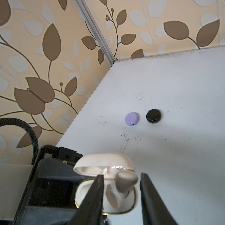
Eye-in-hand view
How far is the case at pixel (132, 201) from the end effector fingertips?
24 millimeters

